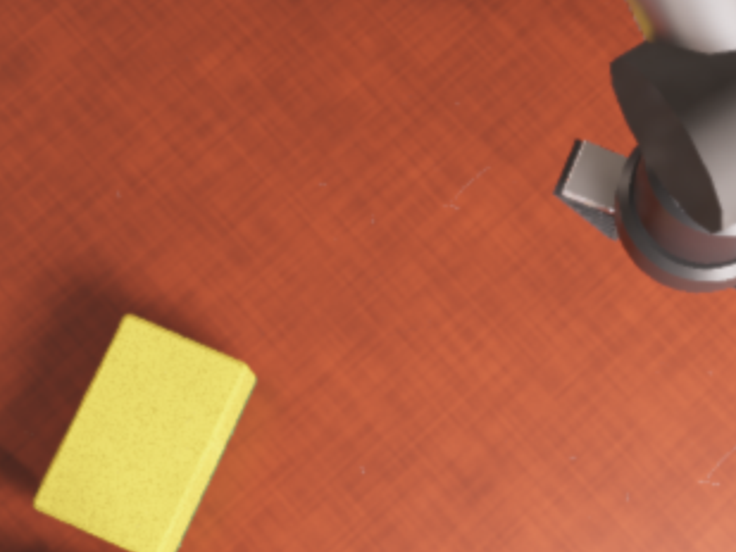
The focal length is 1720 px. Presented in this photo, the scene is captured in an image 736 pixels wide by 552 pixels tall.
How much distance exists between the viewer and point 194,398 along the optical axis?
0.846m

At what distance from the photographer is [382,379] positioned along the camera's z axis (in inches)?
34.71

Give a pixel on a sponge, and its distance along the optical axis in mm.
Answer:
(146, 438), 843 mm

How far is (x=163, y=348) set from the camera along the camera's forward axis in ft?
2.795

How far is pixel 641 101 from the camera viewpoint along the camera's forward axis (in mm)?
493

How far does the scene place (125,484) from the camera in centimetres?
83.9

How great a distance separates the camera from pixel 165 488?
0.837 metres

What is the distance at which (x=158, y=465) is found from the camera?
0.840 meters
